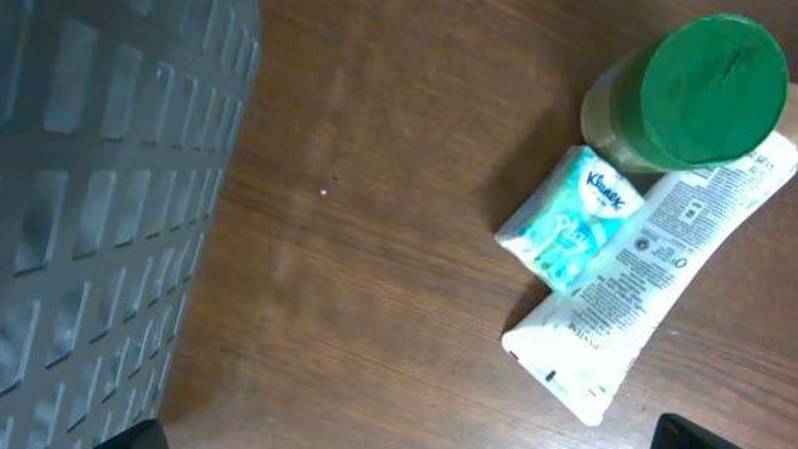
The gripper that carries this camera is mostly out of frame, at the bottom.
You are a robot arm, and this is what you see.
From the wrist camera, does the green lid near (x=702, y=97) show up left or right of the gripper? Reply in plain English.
That's right.
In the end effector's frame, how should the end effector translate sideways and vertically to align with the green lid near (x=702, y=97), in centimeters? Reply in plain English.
The alignment correction needed for the green lid near (x=702, y=97) in the gripper's frame is 13.0 cm right and 4.7 cm up.
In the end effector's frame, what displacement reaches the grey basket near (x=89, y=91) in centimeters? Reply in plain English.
Travel 8.0 cm left, 6.0 cm up and 5.7 cm forward.
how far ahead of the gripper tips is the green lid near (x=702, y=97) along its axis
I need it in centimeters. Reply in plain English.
Estimated 15.9 cm.
